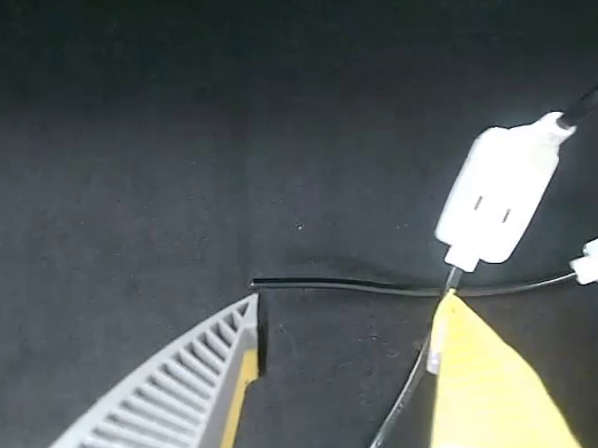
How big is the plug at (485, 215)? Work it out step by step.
Physical size ≈ 6.0 cm
Endpoints: (460, 267), (530, 125)
Apparent size = √((530 - 460)² + (267 - 125)²) = 158 px
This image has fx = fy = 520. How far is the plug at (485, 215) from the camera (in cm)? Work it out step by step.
Depth = focal length × physical size / apparent size = 520 × 6.0 / 158 = 19.7 cm
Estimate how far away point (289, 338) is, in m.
0.222
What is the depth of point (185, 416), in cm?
8.7
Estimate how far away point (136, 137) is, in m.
0.229
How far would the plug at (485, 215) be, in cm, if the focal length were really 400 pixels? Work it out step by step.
Depth = focal length × physical size / apparent size = 400 × 6.0 / 158 = 15.2 cm
